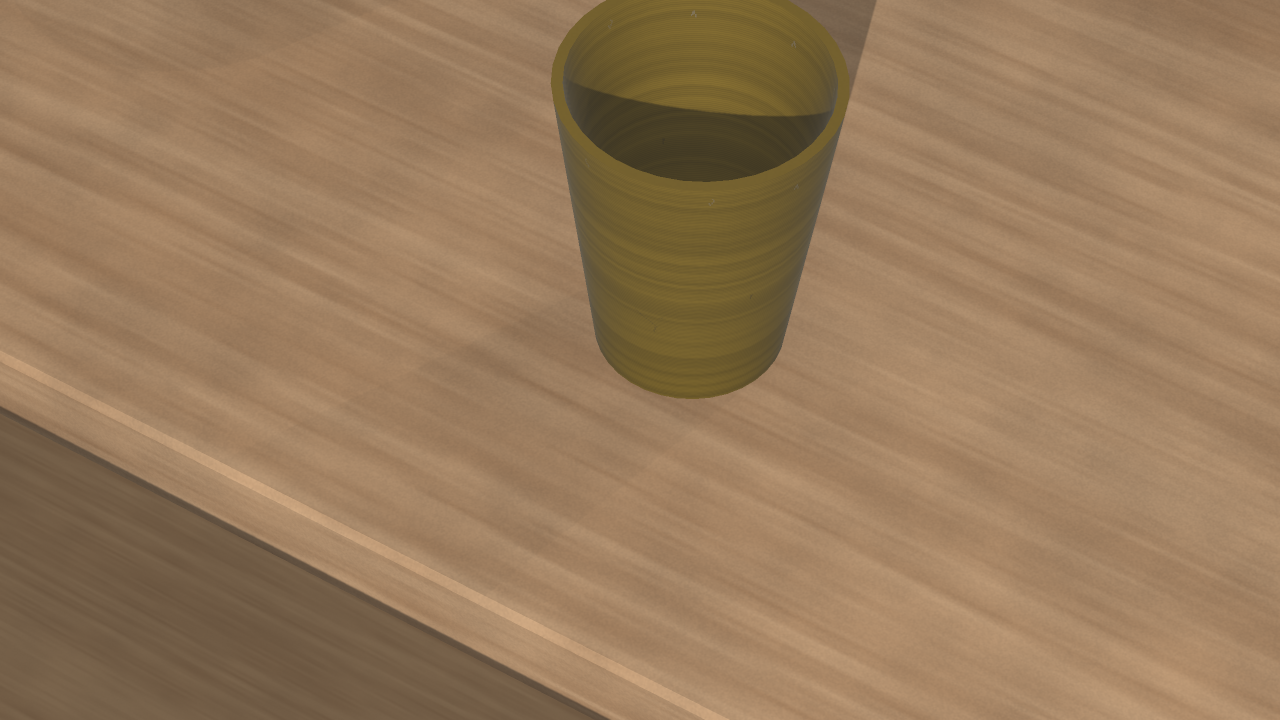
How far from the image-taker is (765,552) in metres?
0.77

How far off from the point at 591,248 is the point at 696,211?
0.05 m

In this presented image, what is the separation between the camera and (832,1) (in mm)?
907

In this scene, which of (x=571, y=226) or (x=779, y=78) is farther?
(x=571, y=226)

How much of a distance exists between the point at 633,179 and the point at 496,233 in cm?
12.2

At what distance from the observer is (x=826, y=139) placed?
0.74 m

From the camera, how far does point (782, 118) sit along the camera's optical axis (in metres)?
0.79

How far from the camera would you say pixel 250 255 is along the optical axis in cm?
83.7

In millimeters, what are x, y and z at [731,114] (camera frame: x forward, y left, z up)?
(799, -25, 66)

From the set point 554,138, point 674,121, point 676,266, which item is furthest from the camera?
point 554,138

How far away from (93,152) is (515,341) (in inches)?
5.61

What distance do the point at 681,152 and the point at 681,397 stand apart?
67mm

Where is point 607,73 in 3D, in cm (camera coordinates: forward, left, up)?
(77.9, 0.9, 7.5)

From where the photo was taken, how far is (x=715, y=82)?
0.79 meters

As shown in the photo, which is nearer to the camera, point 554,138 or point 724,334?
point 724,334

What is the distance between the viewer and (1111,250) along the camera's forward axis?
2.768ft

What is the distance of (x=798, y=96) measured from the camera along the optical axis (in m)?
0.78

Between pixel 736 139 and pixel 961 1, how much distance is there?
0.14 m

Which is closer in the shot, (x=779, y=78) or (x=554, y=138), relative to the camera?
(x=779, y=78)

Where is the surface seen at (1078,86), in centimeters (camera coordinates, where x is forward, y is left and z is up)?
(88.5, -13.1, 8.1)

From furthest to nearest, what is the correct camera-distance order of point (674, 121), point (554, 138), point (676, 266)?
point (554, 138)
point (674, 121)
point (676, 266)

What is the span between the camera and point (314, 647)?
1.48 metres

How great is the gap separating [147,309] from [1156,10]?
0.32m
